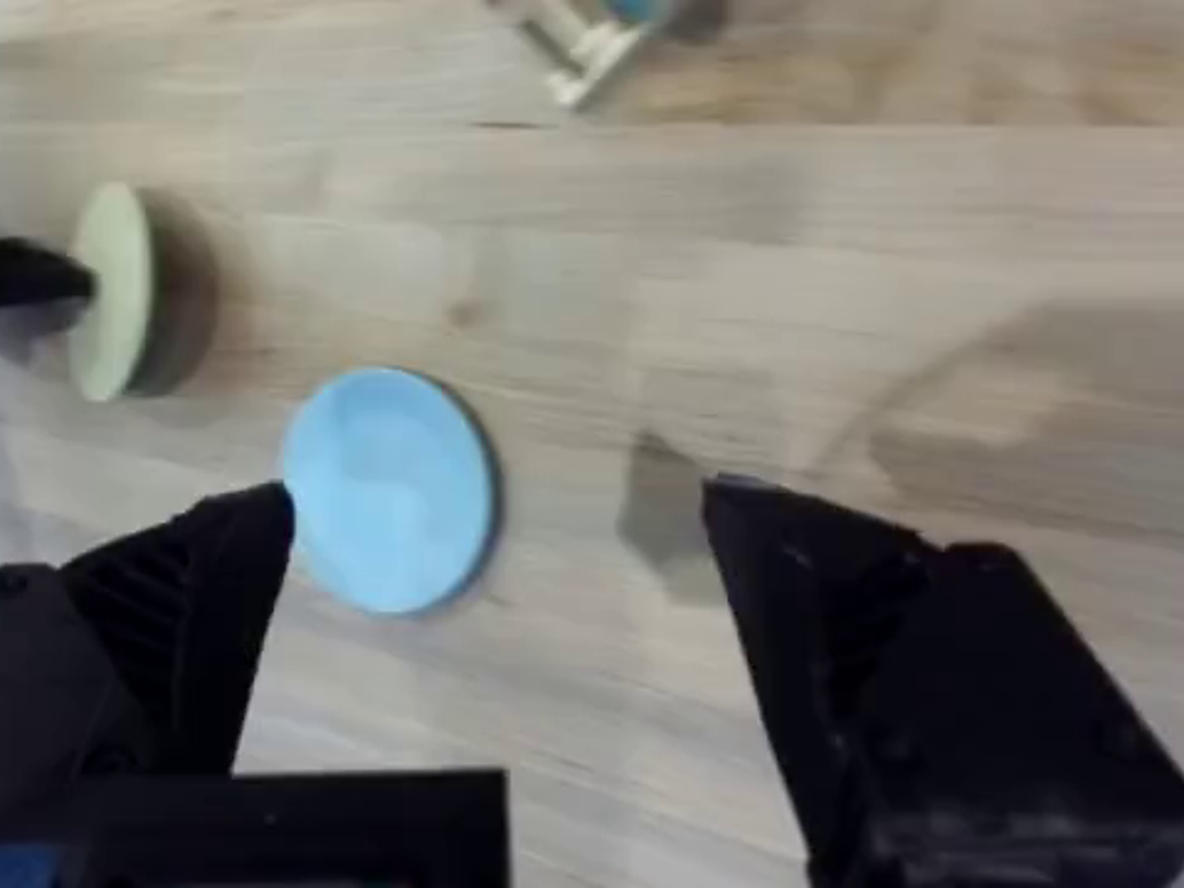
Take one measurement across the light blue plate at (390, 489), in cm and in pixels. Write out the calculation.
Physical size ≈ 11.6 cm
Edge pixels: (364, 367), (422, 609)
Size in pixels = √((422 - 364)² + (609 - 367)²) = 249 px
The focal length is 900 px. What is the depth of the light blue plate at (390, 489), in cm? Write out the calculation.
Depth = focal length × physical size / size in pixels = 900 × 11.6 / 249 = 41.9 cm
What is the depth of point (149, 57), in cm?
48.6
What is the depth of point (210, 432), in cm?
47.6
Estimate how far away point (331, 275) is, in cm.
44.0
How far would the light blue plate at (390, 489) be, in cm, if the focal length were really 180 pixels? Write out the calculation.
Depth = focal length × physical size / size in pixels = 180 × 11.6 / 249 = 8.4 cm
